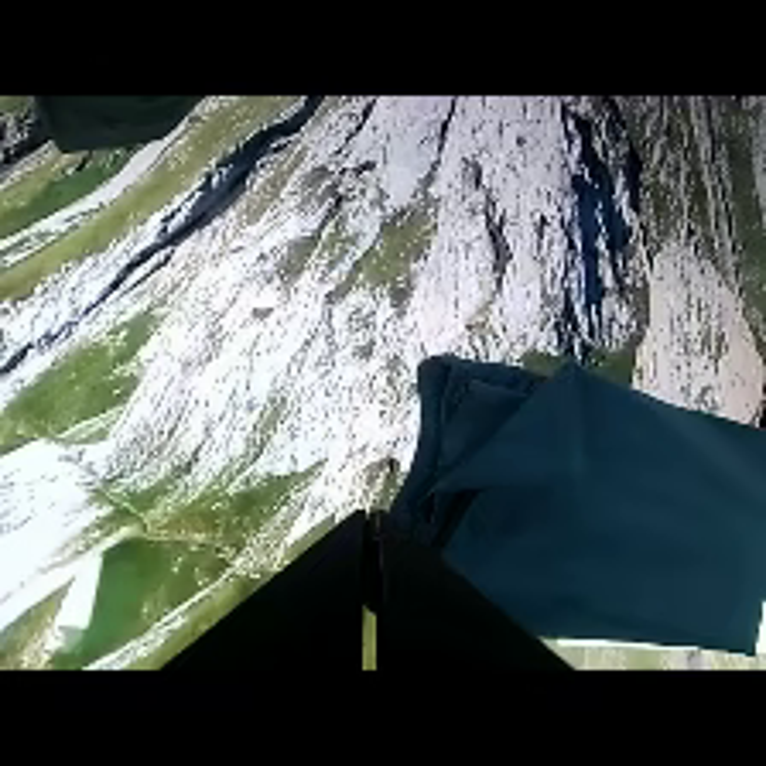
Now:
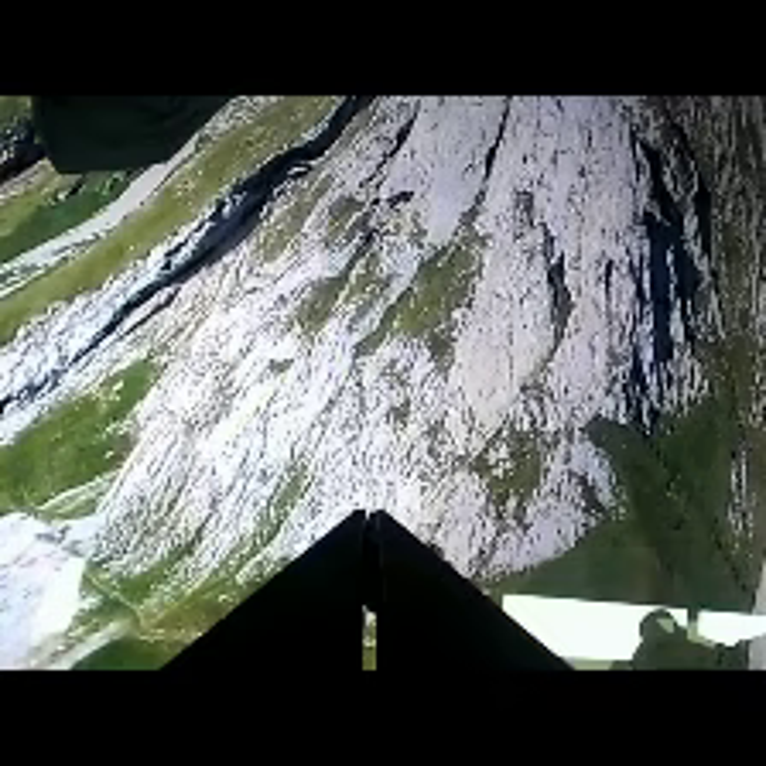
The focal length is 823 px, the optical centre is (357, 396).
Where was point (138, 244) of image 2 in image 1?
[138, 212]
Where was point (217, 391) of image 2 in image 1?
[208, 336]
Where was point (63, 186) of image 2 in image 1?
[71, 162]
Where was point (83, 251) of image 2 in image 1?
[90, 218]
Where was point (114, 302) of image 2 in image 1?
[118, 262]
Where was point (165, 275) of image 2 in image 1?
[162, 238]
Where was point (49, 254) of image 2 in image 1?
[60, 221]
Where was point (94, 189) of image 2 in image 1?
[98, 165]
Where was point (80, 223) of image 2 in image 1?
[87, 194]
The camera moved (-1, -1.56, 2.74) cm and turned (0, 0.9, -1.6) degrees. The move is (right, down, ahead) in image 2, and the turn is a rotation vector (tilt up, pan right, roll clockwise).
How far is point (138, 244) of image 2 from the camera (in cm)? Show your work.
Match in image 1: (138, 212)
Lens distortion: small
Corrected for the turn = (138, 212) rotated by (0, -0.9, 1.6) degrees = (129, 205)
Parallax in y = 205 - 244 = -39 px
Pixels from centre = 205 - 396 = -191 px
Depth = (focal length × move down - pixels from centre × move ahead) / parallax = (823 × (-1.56) - (-191) × 2.74) / (-39) = (-1283.88 - (-523.34)) / (-39) = -760.54 / (-39) = 19.5 cm
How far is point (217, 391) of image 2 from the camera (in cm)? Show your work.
Match in image 1: (208, 336)
Lens distortion: small
Corrected for the turn = (208, 336) rotated by (0, -0.9, 1.6) degrees = (196, 331)
Parallax in y = 331 - 391 = -60 px
Pixels from centre = 331 - 396 = -65 px
Depth = (focal length × move down - pixels from centre × move ahead) / parallax = (823 × (-1.56) - (-65) × 2.74) / (-60) = (-1283.88 - (-178.1)) / (-60) = -1105.78 / (-60) = 18.4 cm
